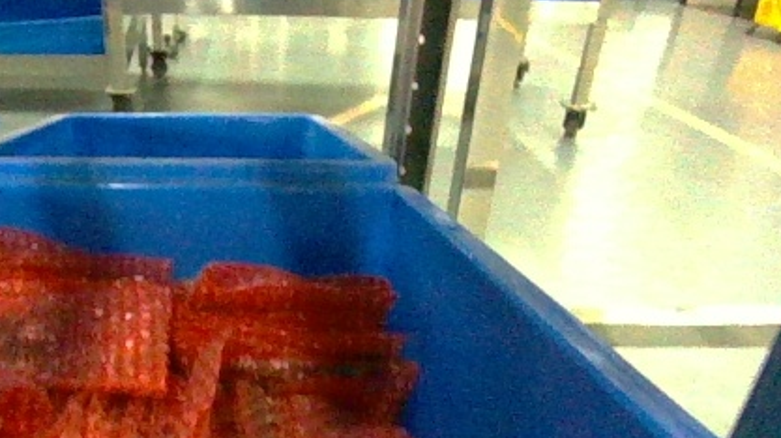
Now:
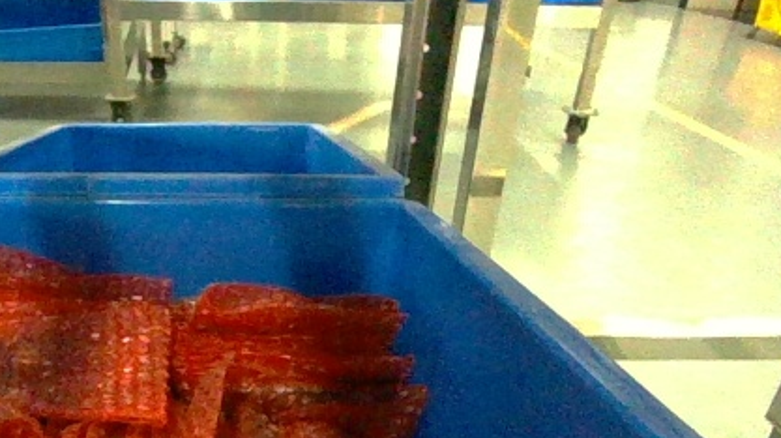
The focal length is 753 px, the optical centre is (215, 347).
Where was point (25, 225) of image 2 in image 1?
[29, 208]
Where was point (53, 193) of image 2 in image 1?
[56, 178]
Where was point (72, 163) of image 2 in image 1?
[74, 150]
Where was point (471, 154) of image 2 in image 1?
[464, 145]
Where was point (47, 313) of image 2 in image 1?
[52, 291]
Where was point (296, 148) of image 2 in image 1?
[294, 137]
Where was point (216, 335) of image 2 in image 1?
[214, 313]
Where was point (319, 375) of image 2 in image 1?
[313, 350]
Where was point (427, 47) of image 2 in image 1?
[422, 40]
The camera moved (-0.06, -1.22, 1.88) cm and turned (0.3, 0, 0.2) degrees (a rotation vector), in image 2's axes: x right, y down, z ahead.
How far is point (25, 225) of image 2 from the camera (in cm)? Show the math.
In image 1: (29, 208)
Lens distortion: small
Corrected for the turn = (29, 208) rotated by (-0.3, 0, -0.2) degrees = (29, 213)
Shift in y = 213 - 225 = -12 px
Pixels from centre = 213 - 347 = -134 px
Depth = (focal length * move down - pixels from centre * move ahead) / shift = (753 * (-1.22) - (-134) * 1.88) / (-12) = (-918.66 - (-251.92)) / (-12) = -666.74 / (-12) = 55.6 cm
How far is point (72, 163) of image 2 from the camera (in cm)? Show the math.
In image 1: (74, 150)
Lens distortion: small
Corrected for the turn = (74, 150) rotated by (-0.3, 0, -0.2) degrees = (74, 155)
Shift in y = 155 - 163 = -8 px, too small to triangulate
Depth: about 92.8 cm
